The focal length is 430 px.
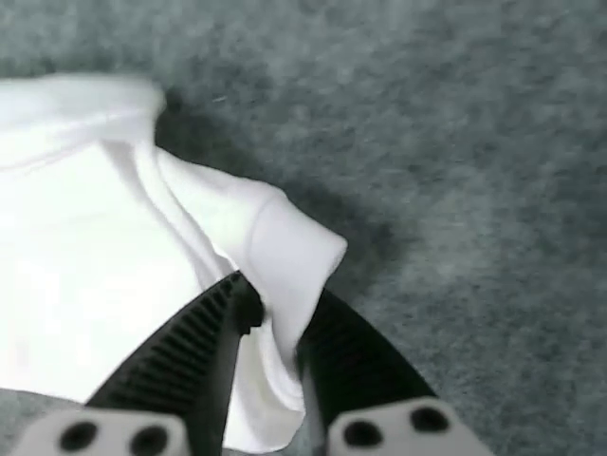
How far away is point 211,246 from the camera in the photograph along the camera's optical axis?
0.14 m

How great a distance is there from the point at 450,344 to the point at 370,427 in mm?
98

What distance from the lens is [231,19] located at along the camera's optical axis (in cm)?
12.0

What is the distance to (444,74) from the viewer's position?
4.84 inches

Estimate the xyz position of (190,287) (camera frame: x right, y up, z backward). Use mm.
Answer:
(-36, -22, -143)

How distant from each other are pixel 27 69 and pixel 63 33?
0.02 metres

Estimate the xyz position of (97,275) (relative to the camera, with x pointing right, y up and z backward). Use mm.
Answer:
(-68, -18, -148)

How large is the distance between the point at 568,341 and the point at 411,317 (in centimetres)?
5.7

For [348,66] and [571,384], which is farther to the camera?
[571,384]

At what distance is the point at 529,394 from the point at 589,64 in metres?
0.12

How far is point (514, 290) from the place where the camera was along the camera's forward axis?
5.87 inches

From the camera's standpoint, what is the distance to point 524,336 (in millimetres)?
157

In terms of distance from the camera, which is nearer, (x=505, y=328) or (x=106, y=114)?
(x=106, y=114)

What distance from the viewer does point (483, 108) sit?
126mm

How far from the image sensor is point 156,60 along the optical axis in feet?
0.42

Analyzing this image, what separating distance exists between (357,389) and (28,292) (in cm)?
12.5

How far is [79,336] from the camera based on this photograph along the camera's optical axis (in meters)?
0.16

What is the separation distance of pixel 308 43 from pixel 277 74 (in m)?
0.01

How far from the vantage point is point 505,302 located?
15.1 cm

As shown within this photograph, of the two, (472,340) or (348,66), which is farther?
(472,340)

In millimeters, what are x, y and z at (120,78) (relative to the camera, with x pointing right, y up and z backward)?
(-52, 42, -128)
